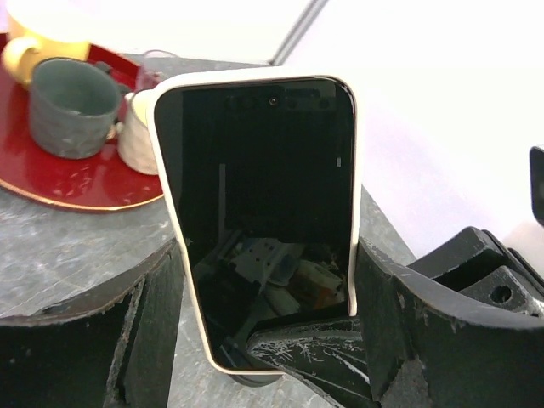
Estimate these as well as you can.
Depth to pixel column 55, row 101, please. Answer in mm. About 379 millimeters.
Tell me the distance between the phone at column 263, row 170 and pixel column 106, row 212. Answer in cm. ~34 centimeters
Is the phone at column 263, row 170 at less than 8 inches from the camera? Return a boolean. True
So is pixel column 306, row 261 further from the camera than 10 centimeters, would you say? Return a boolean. True
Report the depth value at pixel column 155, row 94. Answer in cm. I'd say 11 centimeters.
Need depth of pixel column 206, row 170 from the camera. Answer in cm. 12 centimeters, roughly.
